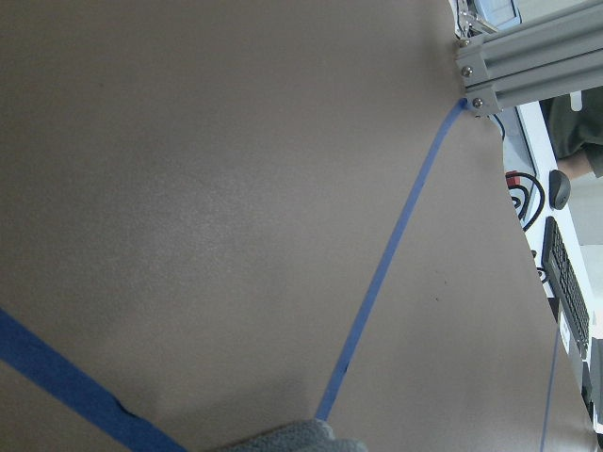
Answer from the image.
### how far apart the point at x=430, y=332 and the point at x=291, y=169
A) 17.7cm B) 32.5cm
A)

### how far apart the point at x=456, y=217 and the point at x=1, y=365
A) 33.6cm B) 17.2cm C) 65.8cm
A)

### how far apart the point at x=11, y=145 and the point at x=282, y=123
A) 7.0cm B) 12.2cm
B)

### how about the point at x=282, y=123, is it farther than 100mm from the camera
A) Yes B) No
A)

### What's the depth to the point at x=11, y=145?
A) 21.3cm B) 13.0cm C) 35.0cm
B)

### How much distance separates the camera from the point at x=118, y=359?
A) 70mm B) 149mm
B)

